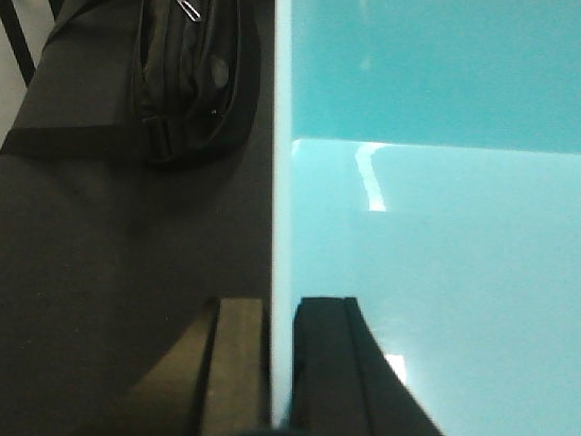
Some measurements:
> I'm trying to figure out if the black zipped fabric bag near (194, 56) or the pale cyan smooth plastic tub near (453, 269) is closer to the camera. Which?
The pale cyan smooth plastic tub.
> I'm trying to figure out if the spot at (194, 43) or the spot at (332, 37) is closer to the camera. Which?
The spot at (332, 37).
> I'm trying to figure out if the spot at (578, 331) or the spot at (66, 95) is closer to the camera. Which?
The spot at (578, 331).
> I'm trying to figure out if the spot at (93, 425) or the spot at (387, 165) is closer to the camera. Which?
The spot at (93, 425).
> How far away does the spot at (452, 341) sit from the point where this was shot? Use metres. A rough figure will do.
About 0.20 m.
